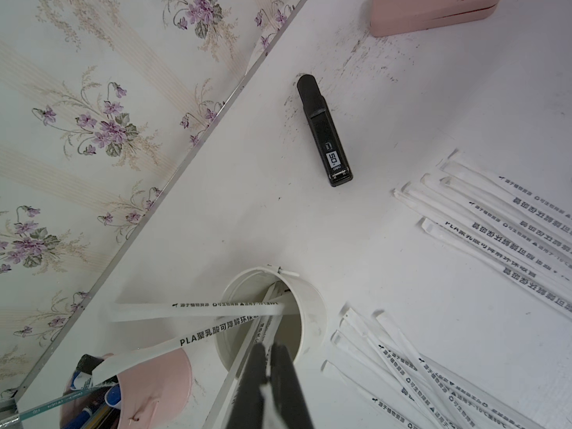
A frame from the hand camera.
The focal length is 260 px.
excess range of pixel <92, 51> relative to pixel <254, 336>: 6.9 cm
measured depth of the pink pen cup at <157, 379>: 31.8 cm
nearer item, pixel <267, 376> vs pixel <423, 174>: pixel <267, 376>
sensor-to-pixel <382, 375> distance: 29.8 cm
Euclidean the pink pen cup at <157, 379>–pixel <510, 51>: 59.0 cm
